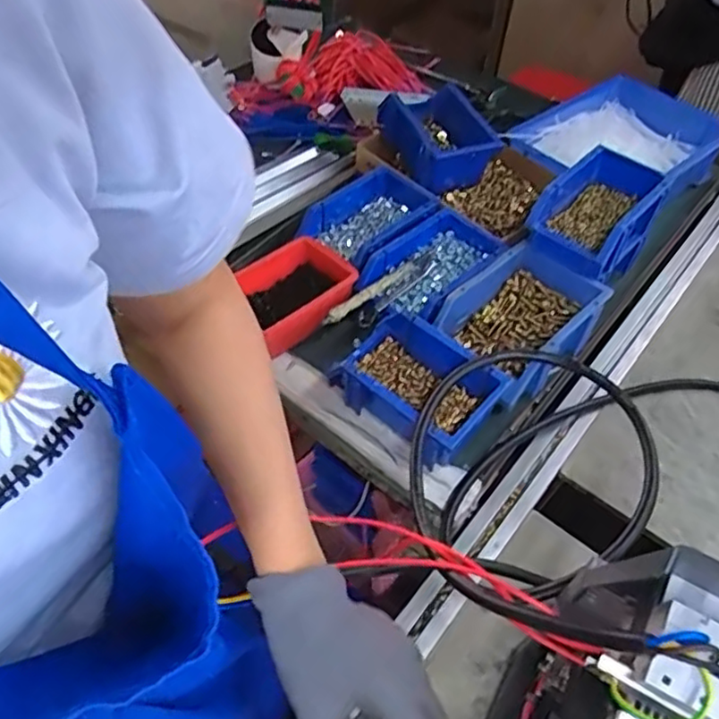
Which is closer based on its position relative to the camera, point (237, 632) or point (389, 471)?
point (237, 632)

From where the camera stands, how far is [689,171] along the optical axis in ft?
3.043

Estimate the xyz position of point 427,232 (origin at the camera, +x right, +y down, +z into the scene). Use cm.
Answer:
(8.4, -15.5, 78.4)

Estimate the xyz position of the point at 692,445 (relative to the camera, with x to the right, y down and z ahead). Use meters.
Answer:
(0.362, 0.094, 0.693)

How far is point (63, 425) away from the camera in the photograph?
0.224 meters

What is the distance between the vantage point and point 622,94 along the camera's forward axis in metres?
0.999

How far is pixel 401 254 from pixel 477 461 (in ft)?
0.880

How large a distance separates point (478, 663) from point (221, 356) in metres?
0.355

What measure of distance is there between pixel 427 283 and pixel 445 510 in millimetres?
276

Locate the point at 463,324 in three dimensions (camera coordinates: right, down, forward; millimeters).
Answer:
(119, -40, 726)

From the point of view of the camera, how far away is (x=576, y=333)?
26.68 inches

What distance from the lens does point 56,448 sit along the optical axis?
0.222m

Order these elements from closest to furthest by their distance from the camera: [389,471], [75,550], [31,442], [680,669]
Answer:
1. [31,442]
2. [75,550]
3. [680,669]
4. [389,471]

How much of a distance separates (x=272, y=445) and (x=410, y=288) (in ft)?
1.247

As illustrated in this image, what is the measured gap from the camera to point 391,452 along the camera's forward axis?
0.638 meters

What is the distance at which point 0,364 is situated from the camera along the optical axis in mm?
193

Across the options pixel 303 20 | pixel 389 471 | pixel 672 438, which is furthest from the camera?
pixel 303 20

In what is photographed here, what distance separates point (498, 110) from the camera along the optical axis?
105.3cm

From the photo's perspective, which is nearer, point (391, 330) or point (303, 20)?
point (391, 330)

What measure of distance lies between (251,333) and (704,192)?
832 mm

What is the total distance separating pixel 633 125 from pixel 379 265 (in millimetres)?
531

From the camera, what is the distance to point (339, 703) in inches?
14.60
